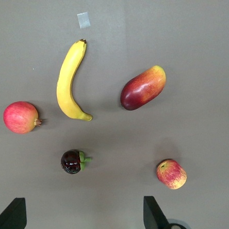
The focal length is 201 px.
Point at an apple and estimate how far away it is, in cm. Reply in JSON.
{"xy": [171, 173], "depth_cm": 49.6}
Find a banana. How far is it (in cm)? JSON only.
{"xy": [69, 82], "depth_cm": 46.1}
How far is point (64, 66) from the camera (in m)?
0.45
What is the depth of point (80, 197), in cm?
59.5
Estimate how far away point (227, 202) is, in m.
0.59
